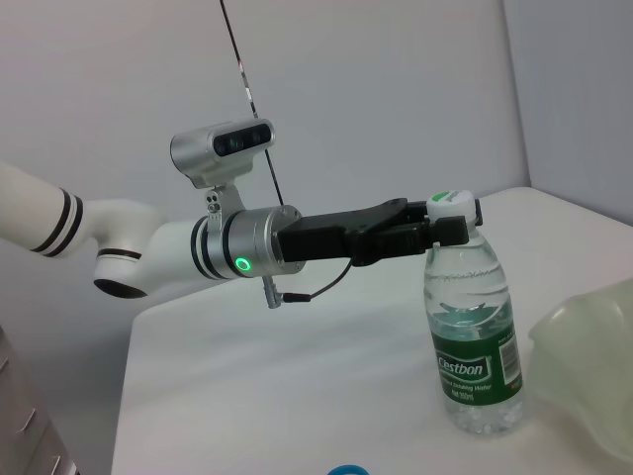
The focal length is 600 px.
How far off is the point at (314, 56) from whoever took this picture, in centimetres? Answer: 78.4 centimetres
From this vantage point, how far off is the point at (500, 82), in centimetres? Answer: 84.2 centimetres
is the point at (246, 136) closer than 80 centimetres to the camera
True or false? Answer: true
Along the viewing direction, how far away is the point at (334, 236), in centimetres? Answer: 43.5 centimetres
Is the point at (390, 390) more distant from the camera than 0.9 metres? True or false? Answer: false
